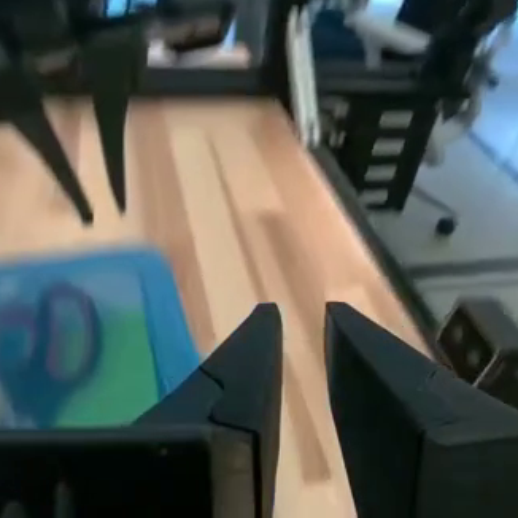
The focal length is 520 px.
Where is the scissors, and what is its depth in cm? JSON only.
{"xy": [38, 380], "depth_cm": 29.7}
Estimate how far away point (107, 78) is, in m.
0.236
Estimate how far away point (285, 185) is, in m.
0.499
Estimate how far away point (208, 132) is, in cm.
56.4
